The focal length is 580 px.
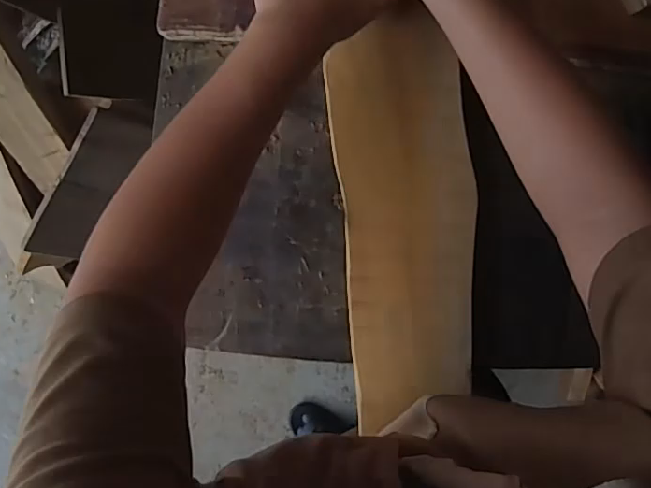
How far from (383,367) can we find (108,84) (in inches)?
22.96

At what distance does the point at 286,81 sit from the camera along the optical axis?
34.6 centimetres

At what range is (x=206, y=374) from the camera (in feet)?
4.288

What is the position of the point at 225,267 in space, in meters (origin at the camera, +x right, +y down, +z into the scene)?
(-0.086, 0.021, 0.495)

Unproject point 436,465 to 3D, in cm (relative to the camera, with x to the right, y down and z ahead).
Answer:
(4.8, 9.9, 23.9)

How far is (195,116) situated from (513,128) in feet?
0.645

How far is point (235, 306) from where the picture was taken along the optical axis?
1.631ft

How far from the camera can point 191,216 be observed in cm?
31.7

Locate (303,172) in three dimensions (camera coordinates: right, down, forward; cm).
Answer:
(-1.8, -6.0, 48.1)

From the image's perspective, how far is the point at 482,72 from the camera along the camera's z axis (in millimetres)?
345

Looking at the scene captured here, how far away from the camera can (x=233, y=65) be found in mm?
340

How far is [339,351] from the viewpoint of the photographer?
19.86 inches

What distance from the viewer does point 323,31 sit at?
35.2 centimetres

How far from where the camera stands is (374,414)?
1.638 ft
